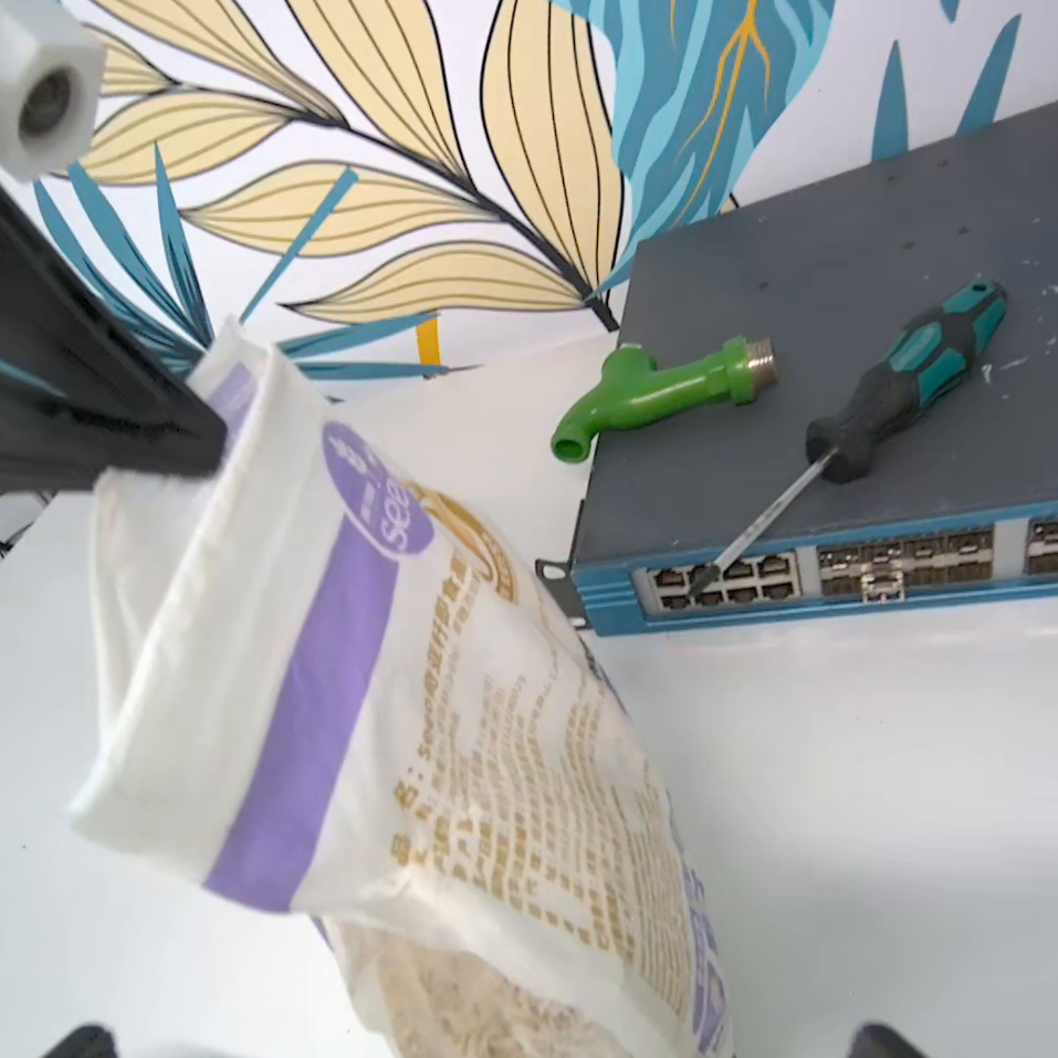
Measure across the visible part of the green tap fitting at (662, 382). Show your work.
Physical span ~ 9.8 cm
Edge pixels: (563, 417), (770, 346)
Span in pixels = sqrt((770 - 563)**2 + (417 - 346)**2) = 219 px
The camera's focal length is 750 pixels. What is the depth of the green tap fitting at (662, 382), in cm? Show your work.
Distance from the camera = focal length * physical span / span in pixels = 750 * 9.8 / 219 = 33.6 cm
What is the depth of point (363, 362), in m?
0.64
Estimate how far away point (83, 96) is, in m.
0.20
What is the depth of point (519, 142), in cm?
49.0
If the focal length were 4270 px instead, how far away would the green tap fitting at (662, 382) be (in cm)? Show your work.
Distance from the camera = focal length * physical span / span in pixels = 4270 * 9.8 / 219 = 191.1 cm
